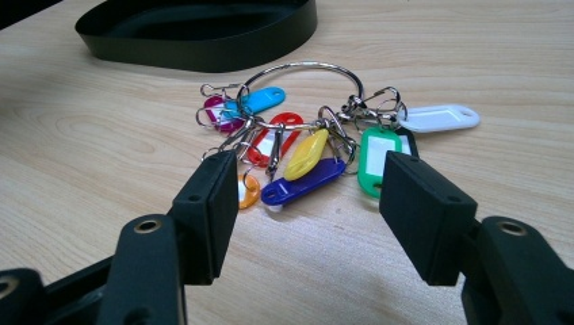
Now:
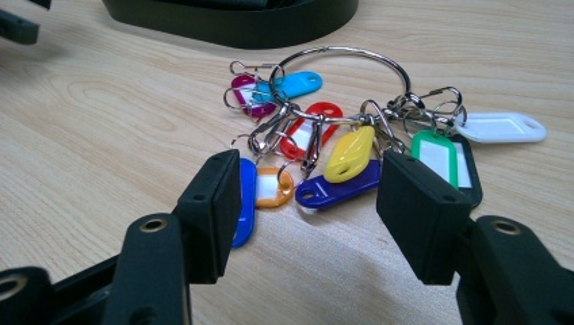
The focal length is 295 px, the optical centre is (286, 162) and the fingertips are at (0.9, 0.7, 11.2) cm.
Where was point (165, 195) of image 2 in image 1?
[147, 209]
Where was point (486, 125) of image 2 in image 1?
[427, 117]
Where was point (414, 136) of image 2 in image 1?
[364, 133]
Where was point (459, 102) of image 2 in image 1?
[398, 99]
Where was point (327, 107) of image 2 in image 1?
[289, 116]
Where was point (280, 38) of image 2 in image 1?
[246, 60]
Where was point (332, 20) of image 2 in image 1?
[293, 40]
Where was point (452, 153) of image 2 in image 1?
[398, 145]
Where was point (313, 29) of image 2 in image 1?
[276, 49]
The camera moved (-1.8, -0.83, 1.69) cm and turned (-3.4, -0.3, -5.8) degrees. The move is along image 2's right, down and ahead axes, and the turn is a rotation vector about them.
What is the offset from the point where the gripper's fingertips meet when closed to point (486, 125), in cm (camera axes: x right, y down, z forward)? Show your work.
Same point in image 1: (427, 117)
Lens distortion: small
Corrected for the turn = (427, 117) rotated by (3.4, 0.3, 5.8) degrees = (435, 114)
Shift in x = 435 - 486 = -51 px
Pixels from centre = 435 - 286 = 149 px
Depth = (focal length * move right - pixels from centre * move ahead) / shift = (295 * (-1.8) - 149 * 1.69) / (-51) = (-531 - 251.81) / (-51) = -782.81 / (-51) = 15.3 cm
Right of the camera: about 10.5 cm
Down from the camera: about -2.0 cm
From the fingertips = (right, down, depth) - fingertips = (10.5, -2.0, 15.3) - (0.9, 0.7, 11.2) = (9.6, -2.7, 4.1) cm
Would closing now pinch that exact spot? no
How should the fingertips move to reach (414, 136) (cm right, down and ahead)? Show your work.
Same point in image 1: (364, 133)
Lens distortion: small
Corrected for the turn = (364, 133) rotated by (3.4, 0.3, 5.8) degrees = (370, 123)
Shift in x = 370 - 414 = -44 px
Pixels from centre = 370 - 286 = 84 px
Depth = (focal length * move right - pixels from centre * move ahead) / shift = (295 * (-1.8) - 84 * 1.69) / (-44) = (-531 - 141.96) / (-44) = -672.96 / (-44) = 15.3 cm
Right of the camera = (x - centre x) * depth / focal length = (414 - 286) * 15.3 / 295 = 6.6 cm
Down from the camera = (y - centre y) * depth / focal length = (136 - 162) * 15.3 / 295 = -1.3 cm
From the fingertips = (right, down, depth) - fingertips = (6.6, -1.3, 15.3) - (0.9, 0.7, 11.2) = (5.7, -2.0, 4.1) cm
Would closing now pinch that exact spot? no
